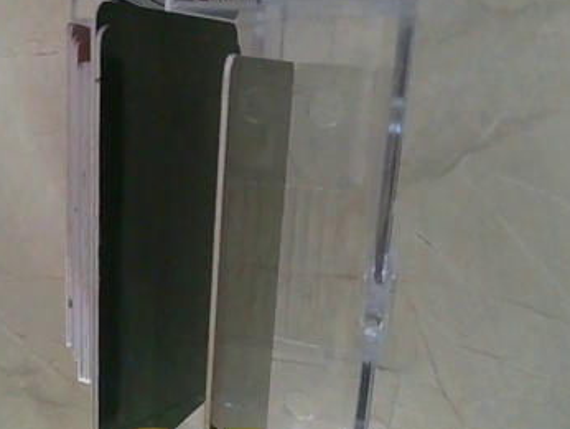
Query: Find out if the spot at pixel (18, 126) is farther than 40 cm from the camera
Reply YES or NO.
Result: NO
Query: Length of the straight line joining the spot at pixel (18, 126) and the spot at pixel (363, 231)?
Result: Going straight from the spot at pixel (18, 126) to the spot at pixel (363, 231) covers 12.6 cm.
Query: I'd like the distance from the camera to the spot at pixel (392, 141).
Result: In this image, the depth of the spot at pixel (392, 141) is roughly 19.1 cm.
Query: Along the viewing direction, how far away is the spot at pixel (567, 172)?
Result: The camera sees the spot at pixel (567, 172) at a depth of 18.2 cm.
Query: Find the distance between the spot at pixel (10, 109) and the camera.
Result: The spot at pixel (10, 109) appears at a camera distance of 22.1 cm.
